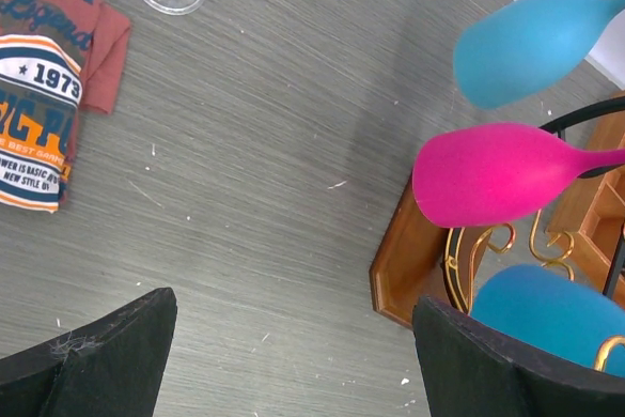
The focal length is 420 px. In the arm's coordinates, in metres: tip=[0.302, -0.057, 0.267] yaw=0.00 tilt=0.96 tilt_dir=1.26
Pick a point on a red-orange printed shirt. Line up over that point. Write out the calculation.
Red-orange printed shirt: pixel (41, 56)
Where the gripper would land: (182, 271)
Gap right in the picture ≈ -0.111 m
Gap up in the picture ≈ 0.161 m
Picture right, in the arm's axes = (cos(yaw), sin(yaw)) = (cos(0.00), sin(0.00)) = (1.000, 0.000)
Picture up, in the arm's axes = (-sin(yaw), cos(yaw)) = (0.000, 1.000)
Move = gap right × picture right + gap up × picture up = -0.111 × (1.000, 0.000) + 0.161 × (0.000, 1.000) = (-0.111, 0.161) m
Target = tip + move = (0.302, -0.057) + (-0.111, 0.161) = (0.191, 0.104) m
Distance to move = √((-0.111)² + 0.161²) = 0.196 m
Lined up before the move (within 0.02 m)? 0.196 ≥ 0.02, so no
